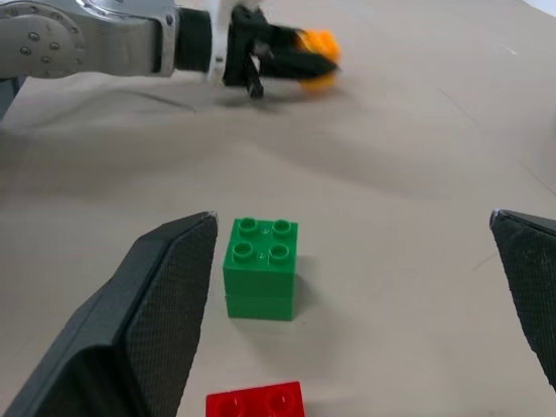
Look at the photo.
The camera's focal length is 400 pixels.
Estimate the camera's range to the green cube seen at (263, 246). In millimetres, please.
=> 190mm.
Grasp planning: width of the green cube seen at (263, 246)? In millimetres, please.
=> 33mm.
